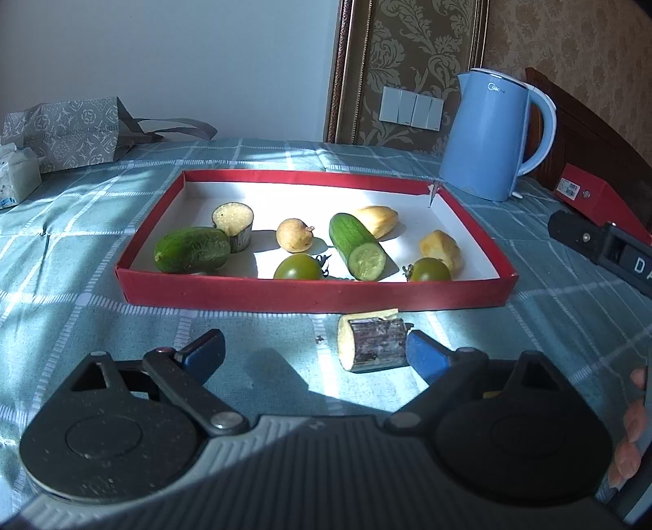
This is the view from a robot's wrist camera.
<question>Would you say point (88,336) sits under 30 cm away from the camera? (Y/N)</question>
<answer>Y</answer>
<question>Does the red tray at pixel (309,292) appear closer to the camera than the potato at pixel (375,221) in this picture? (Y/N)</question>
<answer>Y</answer>
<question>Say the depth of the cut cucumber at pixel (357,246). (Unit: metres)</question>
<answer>about 0.233 m</answer>
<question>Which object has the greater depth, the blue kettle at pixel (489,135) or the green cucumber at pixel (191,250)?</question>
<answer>the blue kettle</answer>
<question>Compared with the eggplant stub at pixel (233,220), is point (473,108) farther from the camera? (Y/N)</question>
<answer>Y</answer>
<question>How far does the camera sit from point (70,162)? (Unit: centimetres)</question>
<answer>about 38.0 cm</answer>
